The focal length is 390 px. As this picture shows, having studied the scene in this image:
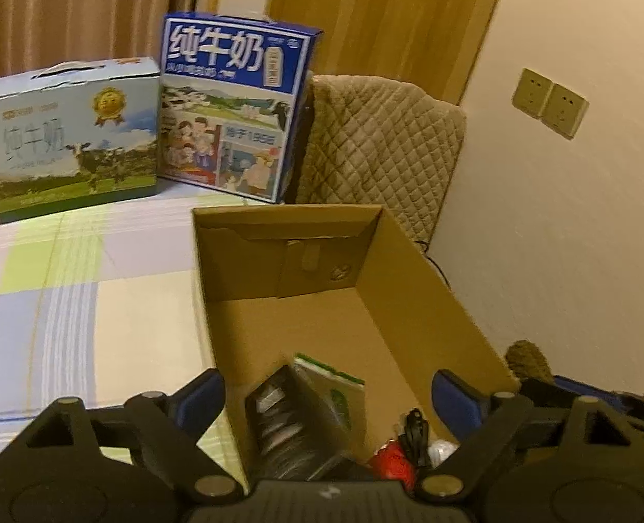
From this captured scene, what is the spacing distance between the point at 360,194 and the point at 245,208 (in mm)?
460

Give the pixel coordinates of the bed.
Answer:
(28, 305)

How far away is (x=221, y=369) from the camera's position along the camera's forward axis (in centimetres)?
37.0

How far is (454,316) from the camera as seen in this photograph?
1.089 ft

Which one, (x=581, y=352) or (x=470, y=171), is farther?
(x=470, y=171)

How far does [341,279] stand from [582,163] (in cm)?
52.0

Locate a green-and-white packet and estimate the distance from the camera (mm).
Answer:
[334,393], 342 mm

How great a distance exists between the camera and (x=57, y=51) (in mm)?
993

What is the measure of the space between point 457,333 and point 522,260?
527mm

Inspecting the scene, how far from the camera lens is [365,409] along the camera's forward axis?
36.6cm

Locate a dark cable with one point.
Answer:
[415,431]

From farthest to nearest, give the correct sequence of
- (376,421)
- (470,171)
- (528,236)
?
(470,171)
(528,236)
(376,421)

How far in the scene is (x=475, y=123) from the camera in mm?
810

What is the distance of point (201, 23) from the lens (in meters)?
0.452

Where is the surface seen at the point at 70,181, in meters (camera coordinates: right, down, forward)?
(-0.367, -0.121, 0.474)

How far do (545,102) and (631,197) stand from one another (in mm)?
259

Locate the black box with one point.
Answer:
[287, 428]

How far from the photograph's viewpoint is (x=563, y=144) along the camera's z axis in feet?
2.039

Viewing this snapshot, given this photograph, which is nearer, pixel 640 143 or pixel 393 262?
pixel 393 262

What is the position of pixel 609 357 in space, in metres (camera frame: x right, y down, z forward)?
(0.545, 0.176, 0.570)

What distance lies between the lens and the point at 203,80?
0.503 meters
